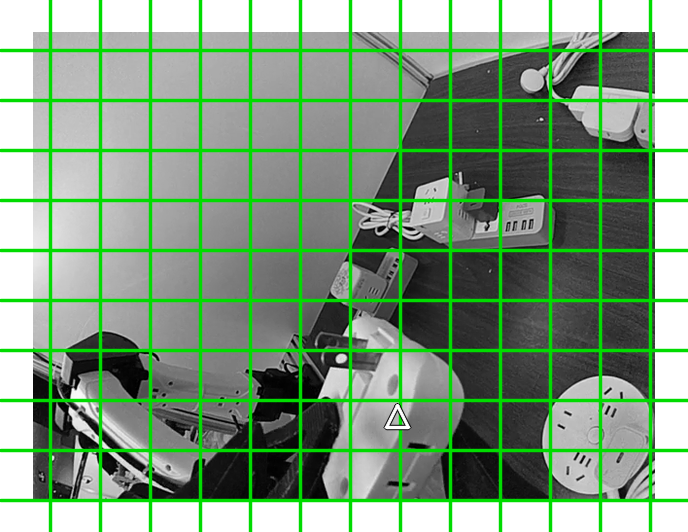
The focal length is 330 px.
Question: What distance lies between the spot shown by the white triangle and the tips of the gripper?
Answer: Around 0.029 m

